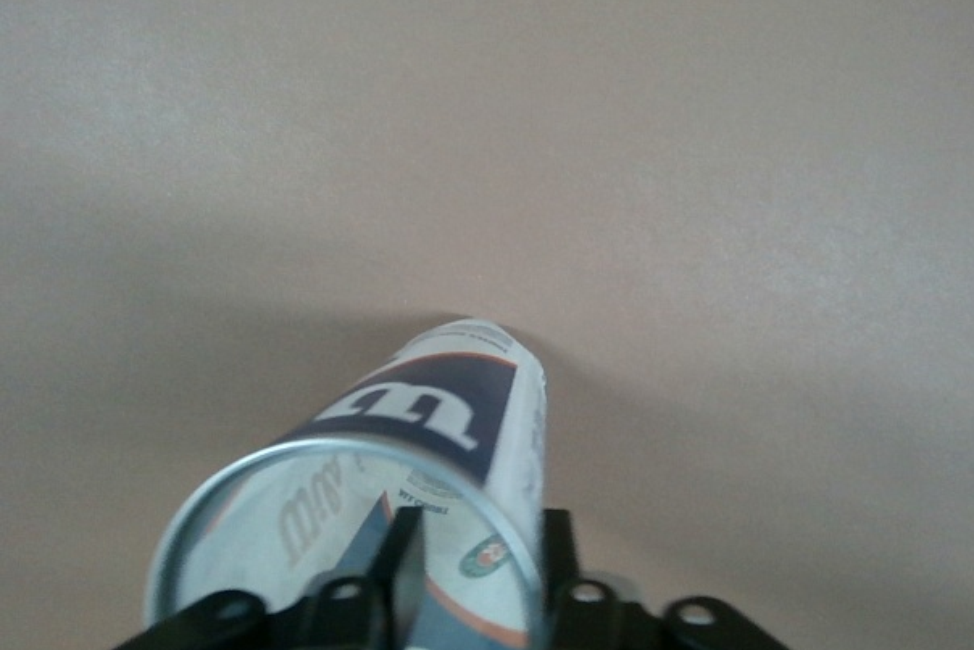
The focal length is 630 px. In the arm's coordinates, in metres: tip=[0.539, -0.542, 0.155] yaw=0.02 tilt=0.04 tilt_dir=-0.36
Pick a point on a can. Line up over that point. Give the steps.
Can: at (439, 431)
Spot straight below the gripper: (482, 553)
Gap right in the picture ~ -0.007 m
Gap up in the picture ~ 0.043 m
Picture right, in the arm's axes = (cos(yaw), sin(yaw)) = (cos(0.02), sin(0.02)) = (1.000, 0.020)
Picture up, in the arm's axes = (-sin(yaw), cos(yaw)) = (-0.020, 1.000)
Move = gap right * picture right + gap up * picture up = -0.007 * (1.000, 0.020) + 0.043 * (-0.020, 1.000) = (-0.008, 0.043) m
Goal = tip + move = (0.539, -0.542) + (-0.008, 0.043) = (0.531, -0.499) m
Distance to move = sqrt((-0.008)**2 + 0.043**2) = 0.044 m
Lined up already (within 0.02 m)? 0.044 >= 0.02, so no
